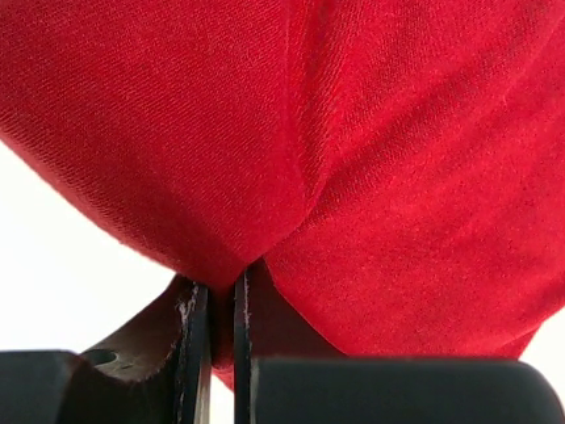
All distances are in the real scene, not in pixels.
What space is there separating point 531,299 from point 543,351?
0.04 m

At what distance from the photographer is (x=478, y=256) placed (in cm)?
20.8

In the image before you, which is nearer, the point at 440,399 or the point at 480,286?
the point at 440,399

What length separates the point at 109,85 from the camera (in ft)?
0.34

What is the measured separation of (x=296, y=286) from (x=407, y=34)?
3.38 inches

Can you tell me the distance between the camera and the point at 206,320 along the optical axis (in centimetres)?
9.5

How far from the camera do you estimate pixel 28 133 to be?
100 mm

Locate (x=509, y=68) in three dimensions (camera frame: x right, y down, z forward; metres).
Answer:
(0.074, -0.047, 0.172)

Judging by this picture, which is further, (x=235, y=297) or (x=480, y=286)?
(x=480, y=286)

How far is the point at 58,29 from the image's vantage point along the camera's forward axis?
0.09 meters

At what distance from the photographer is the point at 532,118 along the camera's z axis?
19.6 cm

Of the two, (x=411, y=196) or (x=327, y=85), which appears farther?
(x=411, y=196)

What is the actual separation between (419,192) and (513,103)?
5.0 cm

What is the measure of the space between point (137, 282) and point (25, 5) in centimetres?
11.1

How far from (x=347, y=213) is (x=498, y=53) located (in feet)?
0.23

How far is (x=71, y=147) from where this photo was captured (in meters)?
0.10

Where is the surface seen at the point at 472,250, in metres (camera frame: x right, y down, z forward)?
(0.073, 0.014, 0.206)

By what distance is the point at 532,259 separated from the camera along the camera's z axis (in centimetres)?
22.4

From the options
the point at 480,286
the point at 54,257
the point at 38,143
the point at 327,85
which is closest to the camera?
the point at 38,143

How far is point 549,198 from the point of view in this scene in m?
0.22

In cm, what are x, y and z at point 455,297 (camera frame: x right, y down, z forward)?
(6.7, 3.3, 20.8)

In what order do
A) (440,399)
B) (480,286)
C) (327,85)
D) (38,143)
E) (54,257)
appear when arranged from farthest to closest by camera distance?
(480,286) > (54,257) > (327,85) > (38,143) > (440,399)

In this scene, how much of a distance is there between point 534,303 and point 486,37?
0.418 ft
